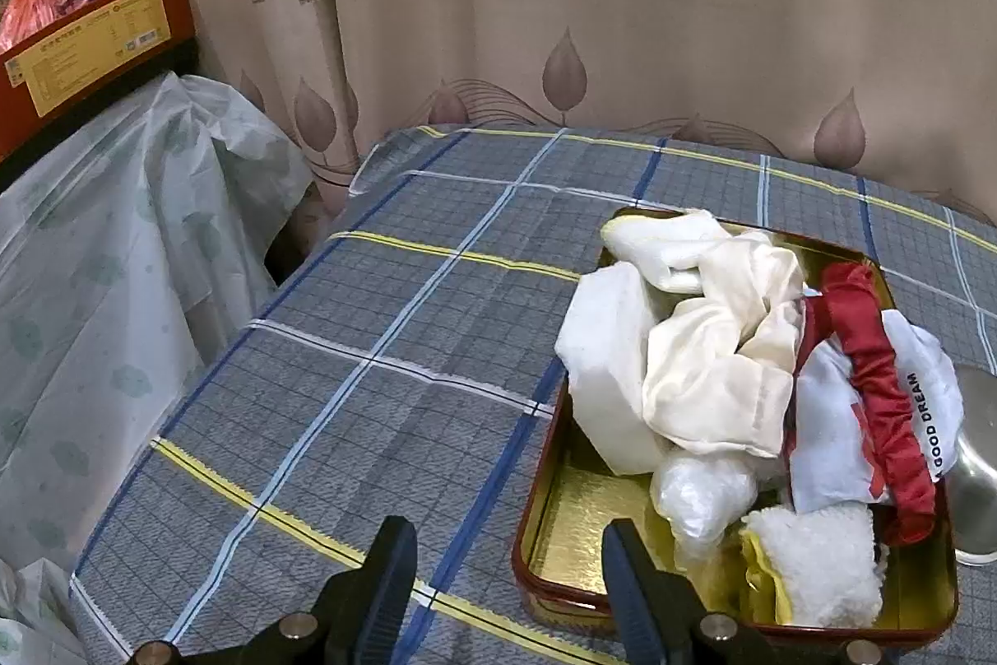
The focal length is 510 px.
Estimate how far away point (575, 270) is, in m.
0.328
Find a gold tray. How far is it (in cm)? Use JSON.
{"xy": [577, 495], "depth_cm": 22.0}
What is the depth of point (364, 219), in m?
0.396
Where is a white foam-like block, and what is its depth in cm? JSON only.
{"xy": [609, 320], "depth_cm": 20.0}
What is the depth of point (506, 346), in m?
0.288
